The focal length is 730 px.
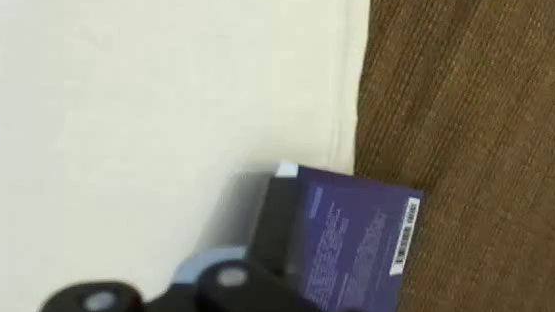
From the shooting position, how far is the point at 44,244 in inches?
10.92

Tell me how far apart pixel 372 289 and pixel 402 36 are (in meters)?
0.156

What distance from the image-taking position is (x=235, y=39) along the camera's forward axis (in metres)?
0.300

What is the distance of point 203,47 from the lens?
0.958ft

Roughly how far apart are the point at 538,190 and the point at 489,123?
7.0 centimetres

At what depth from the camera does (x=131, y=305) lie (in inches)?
4.31

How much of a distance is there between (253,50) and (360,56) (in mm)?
69

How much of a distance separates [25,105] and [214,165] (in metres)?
0.077

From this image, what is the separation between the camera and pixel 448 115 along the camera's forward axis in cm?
47.2

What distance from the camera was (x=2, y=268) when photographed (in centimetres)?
27.3

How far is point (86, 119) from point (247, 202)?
0.260 feet

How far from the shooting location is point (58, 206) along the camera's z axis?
0.276 meters

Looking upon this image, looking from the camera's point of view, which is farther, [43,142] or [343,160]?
[343,160]

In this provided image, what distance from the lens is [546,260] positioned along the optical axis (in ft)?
1.732

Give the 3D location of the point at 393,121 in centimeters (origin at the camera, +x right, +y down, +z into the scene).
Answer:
(7.4, -2.2, 46.2)

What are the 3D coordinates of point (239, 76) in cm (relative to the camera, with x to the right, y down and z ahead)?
(-1.5, -3.3, 30.4)

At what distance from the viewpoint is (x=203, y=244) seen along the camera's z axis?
311 millimetres

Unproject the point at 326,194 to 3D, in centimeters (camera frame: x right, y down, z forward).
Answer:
(2.2, 1.7, 32.1)

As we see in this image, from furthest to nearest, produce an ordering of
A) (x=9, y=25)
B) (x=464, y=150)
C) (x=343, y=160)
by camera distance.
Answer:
(x=464, y=150) → (x=343, y=160) → (x=9, y=25)

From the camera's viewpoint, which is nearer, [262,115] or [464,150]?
[262,115]

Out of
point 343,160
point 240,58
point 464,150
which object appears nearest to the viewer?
point 240,58

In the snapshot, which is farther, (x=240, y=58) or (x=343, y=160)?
(x=343, y=160)

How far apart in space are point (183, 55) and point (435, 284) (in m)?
0.290
